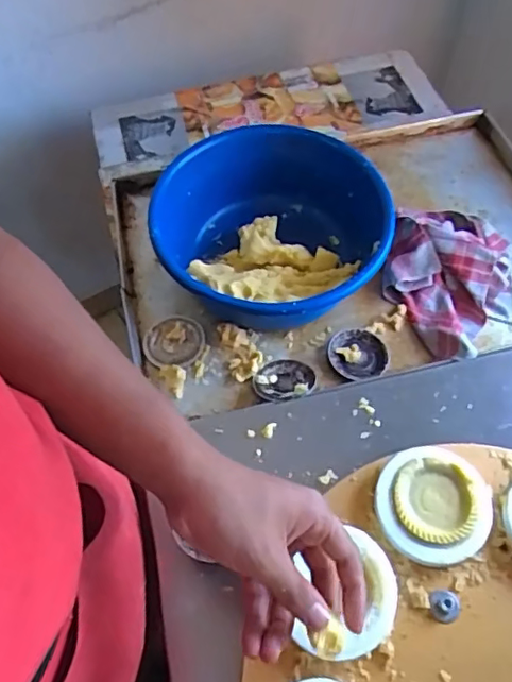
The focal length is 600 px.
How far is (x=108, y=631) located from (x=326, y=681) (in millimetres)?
170

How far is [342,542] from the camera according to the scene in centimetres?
43.1

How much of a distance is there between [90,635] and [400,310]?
0.522m

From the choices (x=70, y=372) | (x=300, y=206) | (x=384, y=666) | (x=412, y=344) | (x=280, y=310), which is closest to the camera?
(x=70, y=372)

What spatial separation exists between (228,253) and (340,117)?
13.70 inches

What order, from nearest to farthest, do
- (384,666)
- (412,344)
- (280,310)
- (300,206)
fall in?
(384,666), (280,310), (412,344), (300,206)

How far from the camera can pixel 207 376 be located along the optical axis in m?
0.742

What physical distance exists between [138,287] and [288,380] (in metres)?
0.243

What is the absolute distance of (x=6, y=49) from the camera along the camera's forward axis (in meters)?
0.910

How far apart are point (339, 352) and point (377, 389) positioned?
0.328 feet

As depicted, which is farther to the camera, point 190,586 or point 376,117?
point 376,117

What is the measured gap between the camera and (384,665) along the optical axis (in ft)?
1.644

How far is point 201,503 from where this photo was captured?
400mm

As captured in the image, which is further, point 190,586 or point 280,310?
point 280,310

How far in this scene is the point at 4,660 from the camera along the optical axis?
29.0cm

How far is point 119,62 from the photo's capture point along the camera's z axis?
109.9cm

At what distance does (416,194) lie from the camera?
88.7 cm

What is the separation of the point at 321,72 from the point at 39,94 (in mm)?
528

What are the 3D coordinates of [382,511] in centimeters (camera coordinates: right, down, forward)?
(11.2, 14.9, 54.6)

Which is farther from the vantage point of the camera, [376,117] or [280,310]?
[376,117]

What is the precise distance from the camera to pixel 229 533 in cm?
39.6

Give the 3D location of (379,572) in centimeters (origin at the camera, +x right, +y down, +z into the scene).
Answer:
(10.3, 19.1, 52.0)

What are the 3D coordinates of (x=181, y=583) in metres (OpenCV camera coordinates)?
(-0.070, 0.224, 0.586)
